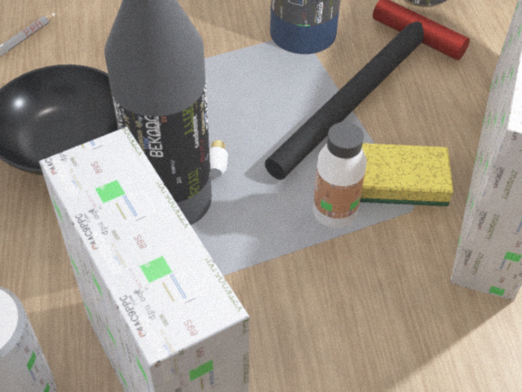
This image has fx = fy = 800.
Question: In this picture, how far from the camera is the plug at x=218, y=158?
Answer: Approx. 0.766 m.

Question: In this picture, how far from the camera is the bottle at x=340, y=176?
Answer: Approx. 0.686 m.

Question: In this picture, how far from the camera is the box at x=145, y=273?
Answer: Approx. 0.467 m.

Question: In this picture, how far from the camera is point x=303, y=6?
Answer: Approx. 0.838 m.

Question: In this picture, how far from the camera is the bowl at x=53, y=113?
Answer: Approx. 0.822 m.

